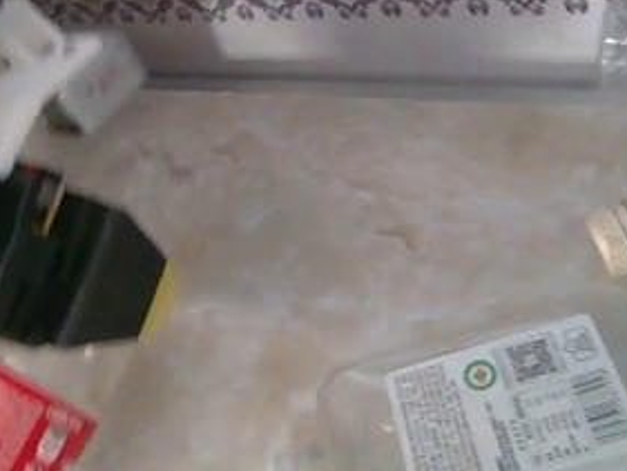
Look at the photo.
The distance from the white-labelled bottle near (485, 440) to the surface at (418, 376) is 4 centimeters.
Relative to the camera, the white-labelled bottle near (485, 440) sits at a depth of 34 centimeters.
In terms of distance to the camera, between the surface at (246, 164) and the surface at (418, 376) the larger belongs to the surface at (246, 164).
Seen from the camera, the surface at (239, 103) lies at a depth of 64 centimeters.
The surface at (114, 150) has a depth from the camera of 65 centimeters.
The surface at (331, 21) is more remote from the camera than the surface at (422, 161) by 8 centimeters.
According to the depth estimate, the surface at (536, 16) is 54 centimeters from the camera.
